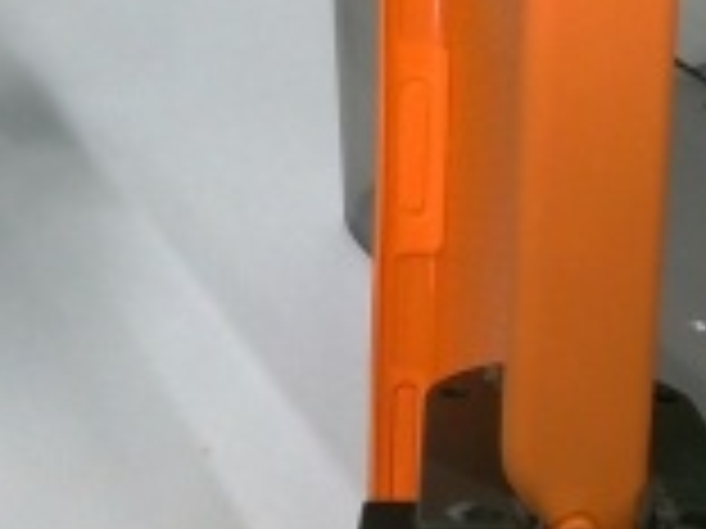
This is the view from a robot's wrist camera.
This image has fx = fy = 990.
Distance, the spot at pixel (83, 250) to the spot at pixel (242, 300)?
(a) 46 mm
(b) 146 mm
(c) 67 mm
(d) 99 mm
Answer: (a) 46 mm
So how far away from us is the orange phone case @ (536, 124) in this picture?
(a) 72 mm
(b) 47 mm
(c) 30 mm
Answer: (a) 72 mm
Guess how far the spot at pixel (595, 427) is from the lens.
(a) 52 mm
(b) 74 mm
(c) 155 mm
(d) 107 mm
Answer: (b) 74 mm
Estimate depth: the spot at pixel (88, 79).
(a) 692 mm
(b) 149 mm
(c) 1490 mm
(d) 321 mm
Answer: (d) 321 mm
Depth to the spot at pixel (83, 250), please.
(a) 438 mm
(b) 737 mm
(c) 260 mm
(d) 155 mm
Answer: (c) 260 mm
